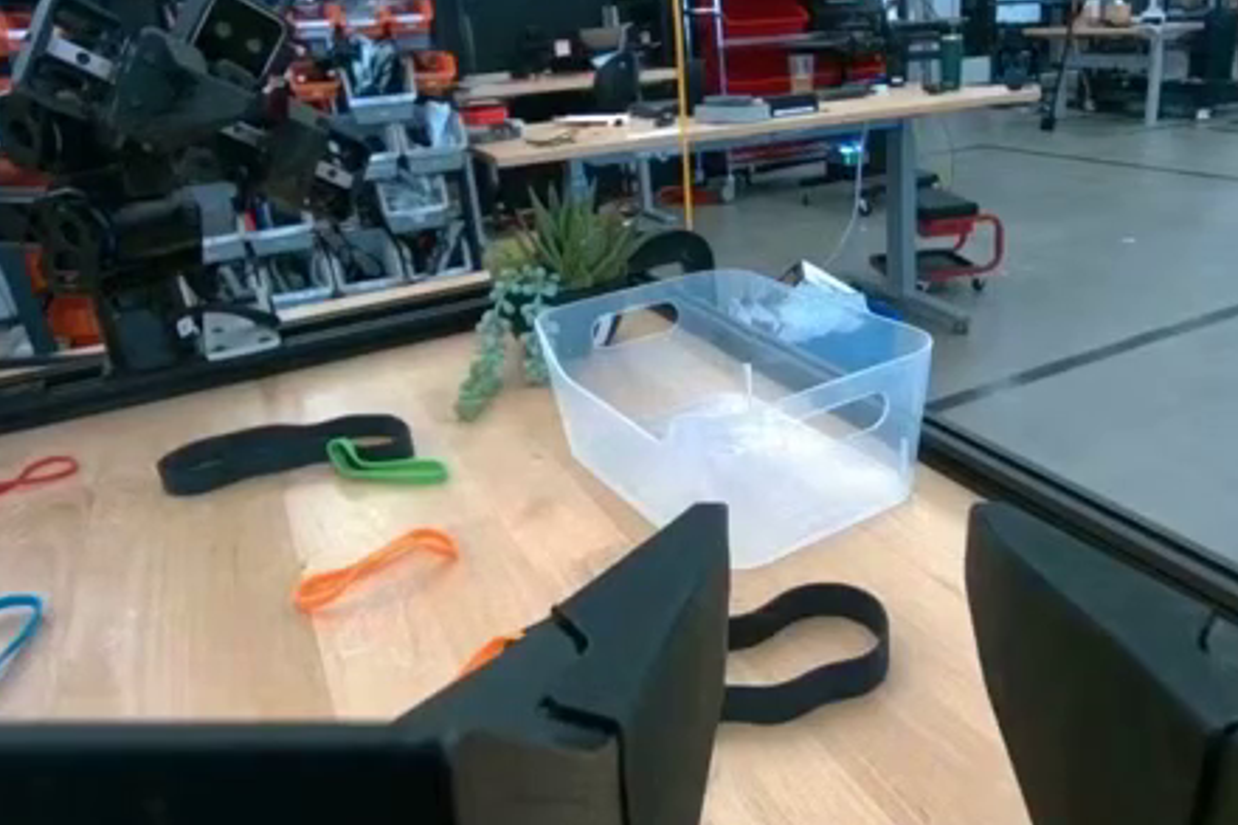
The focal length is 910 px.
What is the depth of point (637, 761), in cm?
6.3
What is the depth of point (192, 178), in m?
0.53
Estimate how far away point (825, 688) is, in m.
0.32
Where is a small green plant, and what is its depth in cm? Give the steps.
Pixel: (572, 246)
Endpoints: (460, 397), (593, 212)
Span in the image = sqrt((593 - 460)**2 + (397 - 212)**2) = 228 px
Real span ~ 15.4 cm
Distance from the camera = focal length * real span / span in the image = 910 * 15.4 / 228 = 61.5 cm
